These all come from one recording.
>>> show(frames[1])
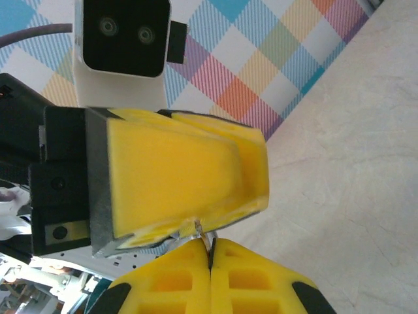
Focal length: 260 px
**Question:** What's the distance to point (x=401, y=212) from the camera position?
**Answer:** 325 mm

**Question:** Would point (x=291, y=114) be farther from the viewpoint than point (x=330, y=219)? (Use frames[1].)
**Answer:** yes

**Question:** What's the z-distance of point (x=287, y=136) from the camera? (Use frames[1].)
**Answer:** 620 mm

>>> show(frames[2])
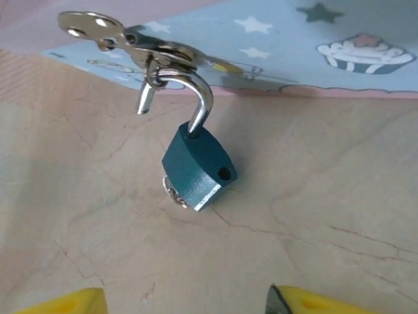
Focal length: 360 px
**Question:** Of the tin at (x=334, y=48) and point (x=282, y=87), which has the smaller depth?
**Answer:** the tin at (x=334, y=48)

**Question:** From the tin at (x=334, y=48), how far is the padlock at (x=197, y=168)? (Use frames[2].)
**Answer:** 55 mm

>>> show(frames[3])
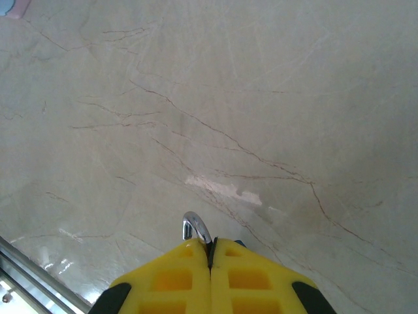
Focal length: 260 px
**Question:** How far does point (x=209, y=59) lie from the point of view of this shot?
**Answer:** 112 mm

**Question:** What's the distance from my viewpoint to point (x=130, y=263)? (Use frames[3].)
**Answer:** 176 mm

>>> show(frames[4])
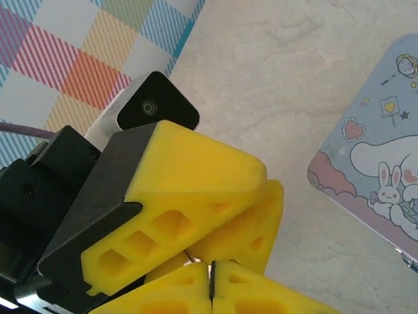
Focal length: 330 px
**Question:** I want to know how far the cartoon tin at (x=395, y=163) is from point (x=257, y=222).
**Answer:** 152 mm

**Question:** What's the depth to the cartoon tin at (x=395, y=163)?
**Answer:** 210 mm

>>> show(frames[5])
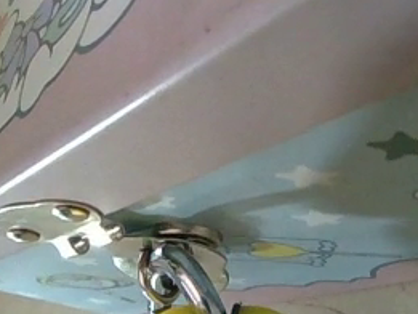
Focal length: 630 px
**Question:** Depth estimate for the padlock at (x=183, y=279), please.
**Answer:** 93 mm

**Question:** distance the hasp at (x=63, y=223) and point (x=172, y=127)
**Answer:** 37 mm

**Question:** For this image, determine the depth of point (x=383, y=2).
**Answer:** 46 mm

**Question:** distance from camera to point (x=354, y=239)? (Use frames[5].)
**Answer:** 93 mm

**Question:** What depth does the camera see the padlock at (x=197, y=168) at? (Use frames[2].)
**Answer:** 115 mm

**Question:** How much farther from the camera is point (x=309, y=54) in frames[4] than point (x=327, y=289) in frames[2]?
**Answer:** 303 mm

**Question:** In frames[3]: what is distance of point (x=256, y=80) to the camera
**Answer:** 103 mm

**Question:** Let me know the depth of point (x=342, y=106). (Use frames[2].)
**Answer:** 106 mm

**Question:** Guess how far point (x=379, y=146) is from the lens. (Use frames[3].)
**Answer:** 86 mm

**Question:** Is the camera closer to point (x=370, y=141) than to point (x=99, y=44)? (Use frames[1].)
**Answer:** no

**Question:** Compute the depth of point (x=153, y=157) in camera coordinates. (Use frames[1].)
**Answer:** 65 mm

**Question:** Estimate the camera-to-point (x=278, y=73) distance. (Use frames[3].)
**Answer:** 99 mm

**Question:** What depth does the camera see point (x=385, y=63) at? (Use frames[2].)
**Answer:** 78 mm

